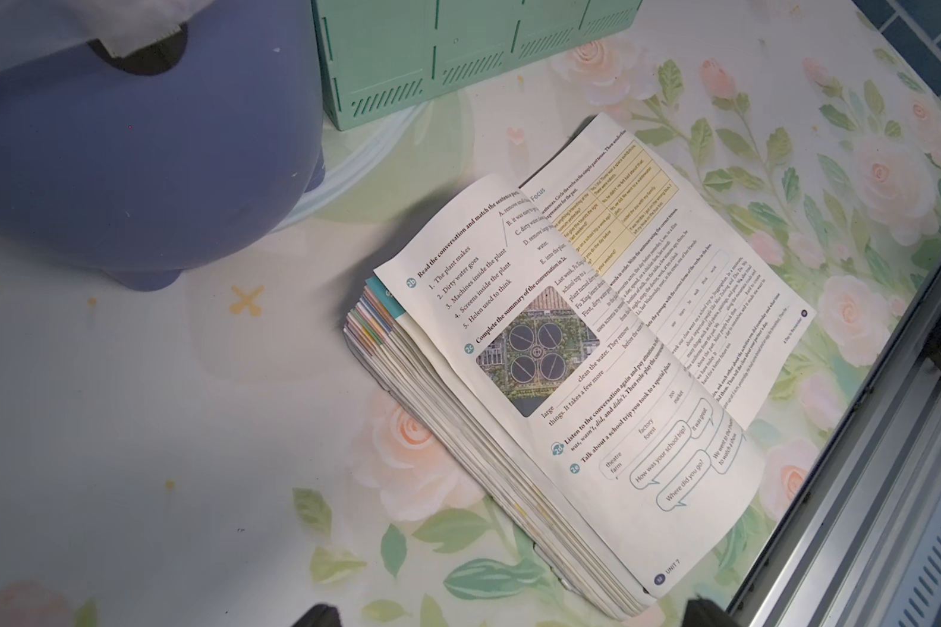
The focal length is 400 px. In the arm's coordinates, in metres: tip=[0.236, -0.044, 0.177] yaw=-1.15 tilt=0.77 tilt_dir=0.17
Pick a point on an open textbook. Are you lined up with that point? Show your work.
Open textbook: at (584, 372)
Spot straight below the gripper: (456, 526)
Offset right in the picture ≈ 0.071 m
Offset up in the picture ≈ 0.084 m
Picture right, in the arm's axes = (cos(yaw), sin(yaw)) = (cos(-1.15), sin(-1.15)) = (0.408, -0.913)
Picture up, in the arm's axes = (-sin(yaw), cos(yaw)) = (0.913, 0.408)
Move = offset right × picture right + offset up × picture up = 0.071 × (0.408, -0.913) + 0.084 × (0.913, 0.408) = (0.106, -0.031) m
Goal = tip + move = (0.236, -0.044) + (0.106, -0.031) = (0.342, -0.075) m
Length of the move = √(0.106² + (-0.031)²) = 0.110 m
Lined up (within 0.02 m)? 0.110 ≥ 0.02, so no
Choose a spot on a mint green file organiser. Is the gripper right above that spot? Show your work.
Mint green file organiser: at (447, 54)
Spot straight below the gripper: (456, 526)
Offset right in the picture ≈ -0.020 m
Offset up in the picture ≈ 0.303 m
Picture right, in the arm's axes = (cos(yaw), sin(yaw)) = (cos(-1.15), sin(-1.15)) = (0.408, -0.913)
Picture up, in the arm's axes = (-sin(yaw), cos(yaw)) = (0.913, 0.408)
Move = offset right × picture right + offset up × picture up = -0.020 × (0.408, -0.913) + 0.303 × (0.913, 0.408) = (0.268, 0.142) m
Goal = tip + move = (0.236, -0.044) + (0.268, 0.142) = (0.504, 0.098) m
Length of the move = √(0.268² + 0.142²) = 0.303 m
Lined up (within 0.02 m)? 0.303 ≥ 0.02, so no
